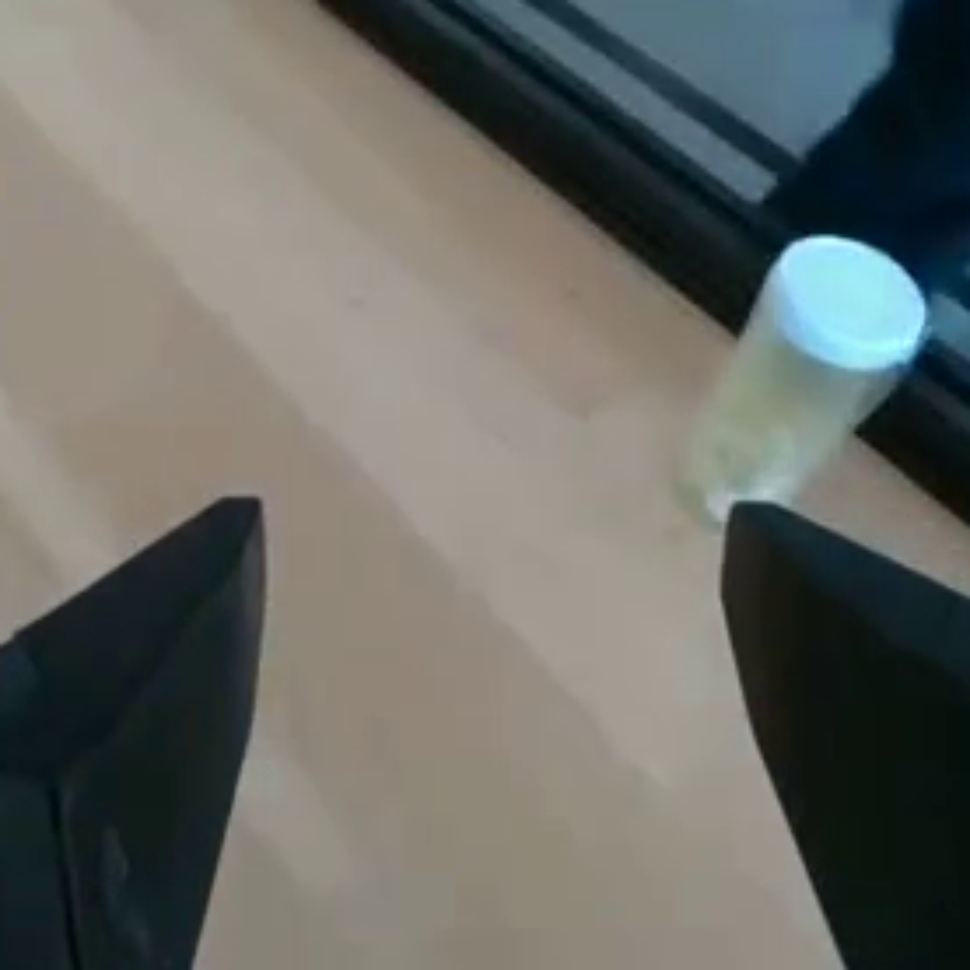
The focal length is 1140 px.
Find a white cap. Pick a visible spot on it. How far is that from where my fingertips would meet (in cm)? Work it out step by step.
Where the fingertips would meet: at (502, 564), depth ≈ 10.9 cm
White cap: at (845, 295), depth ≈ 20.0 cm
Forward = object depth - fingertip depth = 20.0 - 10.9 = 9.1 cm
Right of the fingertips ≈ 7.0 cm
Down from the fingertips ≈ -3.2 cm
Total distance = sqrt(forward^2 + right^2 + down^2) = sqrt(9.1^2 + 7.0^2 + (-3.2)^2) = 11.9 cm
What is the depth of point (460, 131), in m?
0.317
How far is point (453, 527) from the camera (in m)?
0.230
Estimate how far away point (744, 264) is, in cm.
27.2
